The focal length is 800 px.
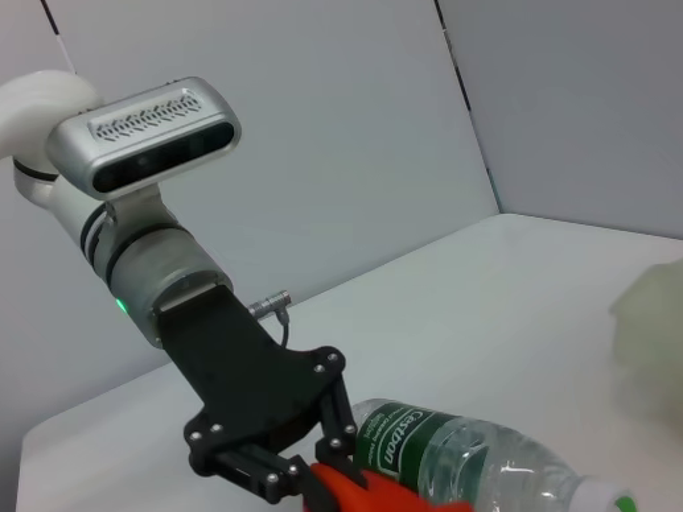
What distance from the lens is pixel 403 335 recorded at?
27.94 inches

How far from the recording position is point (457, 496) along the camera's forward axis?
38.4 cm

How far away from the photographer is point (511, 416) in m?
0.52

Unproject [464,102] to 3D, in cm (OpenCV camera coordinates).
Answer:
(14.2, -17.9, 93.2)

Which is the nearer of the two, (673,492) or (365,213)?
(673,492)

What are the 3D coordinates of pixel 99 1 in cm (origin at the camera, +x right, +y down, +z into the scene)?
(-23.9, -25.2, 78.9)

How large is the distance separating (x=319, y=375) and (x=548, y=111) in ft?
1.73

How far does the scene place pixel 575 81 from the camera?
74.5 centimetres

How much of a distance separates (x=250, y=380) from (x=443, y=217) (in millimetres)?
621

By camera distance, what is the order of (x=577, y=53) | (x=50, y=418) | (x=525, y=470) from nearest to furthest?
1. (x=525, y=470)
2. (x=577, y=53)
3. (x=50, y=418)

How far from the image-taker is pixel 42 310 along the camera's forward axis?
826 mm

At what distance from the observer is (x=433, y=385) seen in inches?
23.64

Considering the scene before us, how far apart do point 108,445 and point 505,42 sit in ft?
1.79

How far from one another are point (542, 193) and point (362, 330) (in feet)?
0.89

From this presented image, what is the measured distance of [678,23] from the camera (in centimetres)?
60.5

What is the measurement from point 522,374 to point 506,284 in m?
0.18

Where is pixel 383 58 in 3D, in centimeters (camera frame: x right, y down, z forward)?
(4.7, -22.0, 89.2)

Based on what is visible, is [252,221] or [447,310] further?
[252,221]

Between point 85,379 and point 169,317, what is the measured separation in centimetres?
50.5

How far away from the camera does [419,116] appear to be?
3.014 ft

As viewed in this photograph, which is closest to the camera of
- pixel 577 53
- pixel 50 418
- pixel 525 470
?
pixel 525 470

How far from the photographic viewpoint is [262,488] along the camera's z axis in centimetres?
32.4
